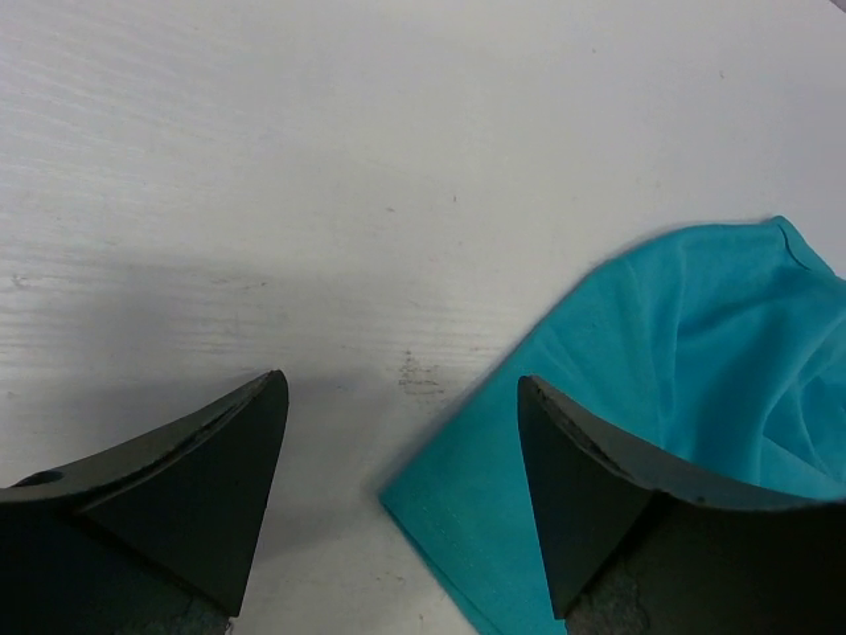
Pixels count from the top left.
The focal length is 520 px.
Input: I need to line up with the cloth at pixel (703, 340). How far sideways? Report lengths in inches. Answer in JSON. Positive means left.
Output: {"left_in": -5.4}
Input: How far is the cloth at pixel (703, 340) from me, looking through this camera? Report lengths in inches. Answer in JSON.
Output: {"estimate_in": 9.5}
